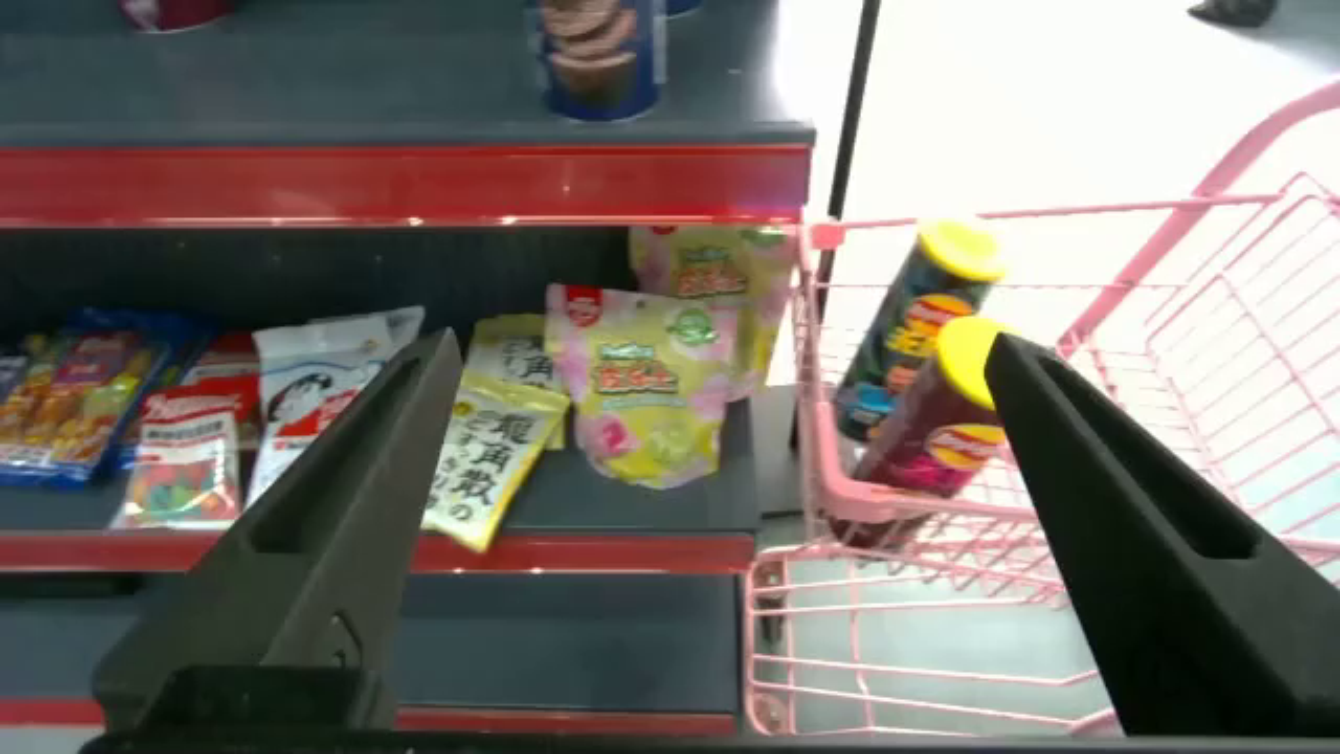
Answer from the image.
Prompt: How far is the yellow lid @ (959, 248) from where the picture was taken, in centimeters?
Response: 46.2cm

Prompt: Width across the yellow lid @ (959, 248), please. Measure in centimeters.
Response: 4.8cm

